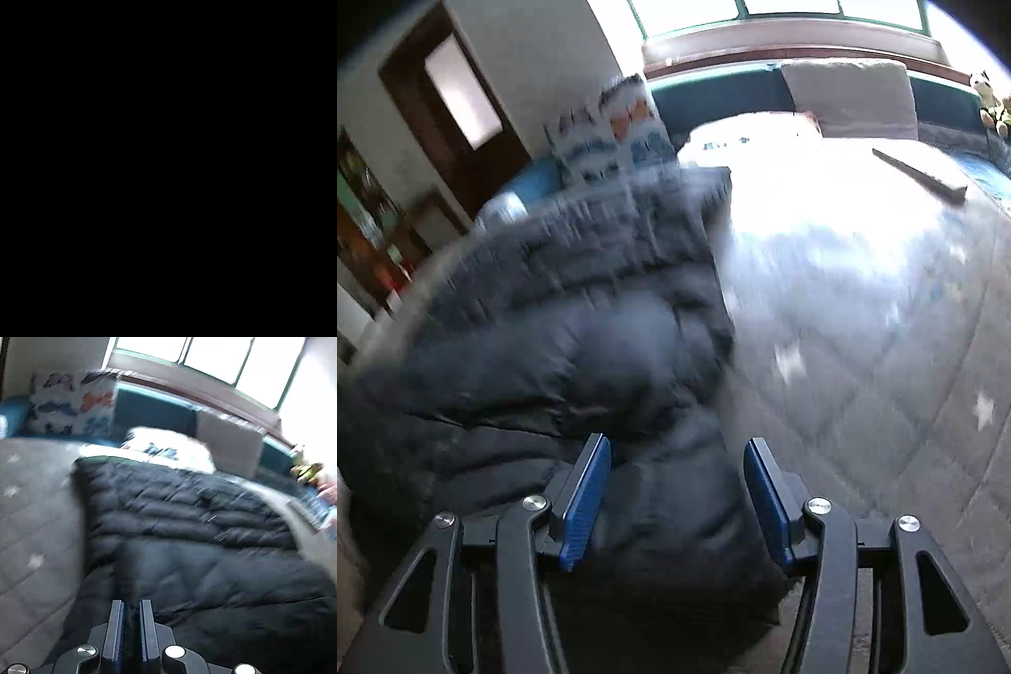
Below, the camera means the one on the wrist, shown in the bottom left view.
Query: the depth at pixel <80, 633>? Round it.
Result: Its depth is about 5 in.
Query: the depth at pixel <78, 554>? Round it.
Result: Its depth is about 11 in.
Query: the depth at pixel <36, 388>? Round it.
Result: Its depth is about 45 in.
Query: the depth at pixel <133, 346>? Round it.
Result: Its depth is about 67 in.
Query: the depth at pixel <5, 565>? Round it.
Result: Its depth is about 8 in.
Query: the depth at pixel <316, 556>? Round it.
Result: Its depth is about 21 in.
